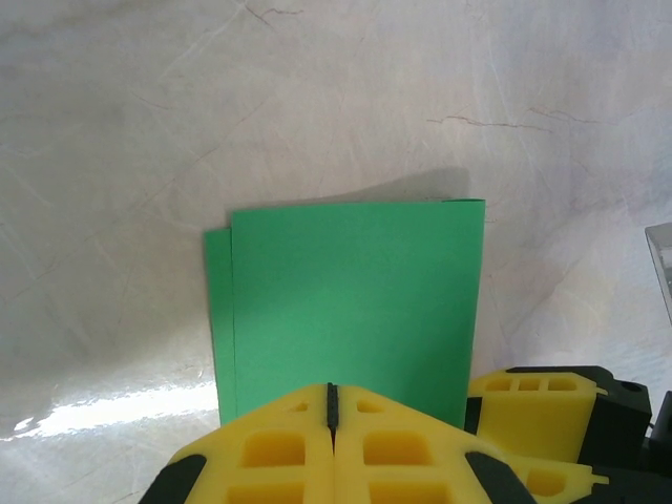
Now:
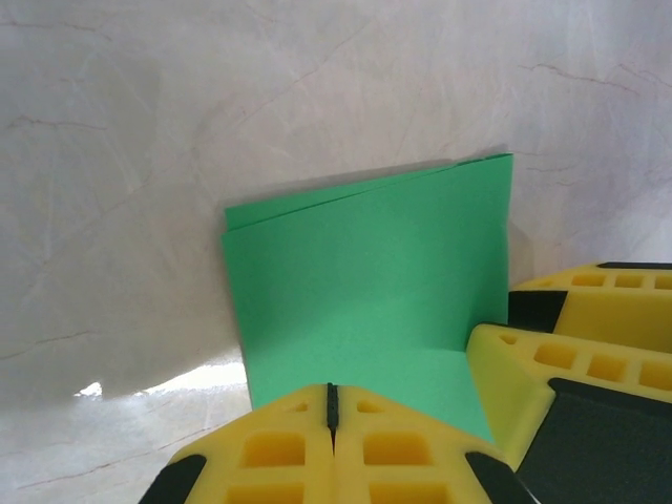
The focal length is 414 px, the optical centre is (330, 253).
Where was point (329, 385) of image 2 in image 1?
on the gripper
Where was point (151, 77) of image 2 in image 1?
[44, 172]
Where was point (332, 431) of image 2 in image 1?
on the gripper
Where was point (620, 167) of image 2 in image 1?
[543, 199]
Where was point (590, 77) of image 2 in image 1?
[502, 122]
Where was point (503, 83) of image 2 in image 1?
[413, 137]
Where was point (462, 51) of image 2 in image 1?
[367, 114]
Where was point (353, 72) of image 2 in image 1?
[255, 145]
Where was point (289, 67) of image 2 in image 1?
[187, 148]
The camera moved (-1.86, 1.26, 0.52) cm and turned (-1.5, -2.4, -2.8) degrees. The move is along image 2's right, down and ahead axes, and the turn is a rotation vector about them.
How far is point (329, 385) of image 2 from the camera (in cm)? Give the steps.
In image 1: it moves with the camera, so can't triangulate
Depth: about 8.8 cm
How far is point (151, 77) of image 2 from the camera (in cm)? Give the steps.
In image 1: (44, 172)
Lens distortion: small
Corrected for the turn = (44, 172) rotated by (1.5, 2.4, 2.8) degrees = (72, 150)
Disparity in x = 72 - 151 = -79 px
Pixels from centre = 72 - 330 = -258 px
Depth = (focal length * move right - pixels from centre * move ahead) / disparity = (414 * (-1.86) - (-258) * 0.52) / (-79) = (-770.04 - (-134.16)) / (-79) = -635.88 / (-79) = 8.0 cm
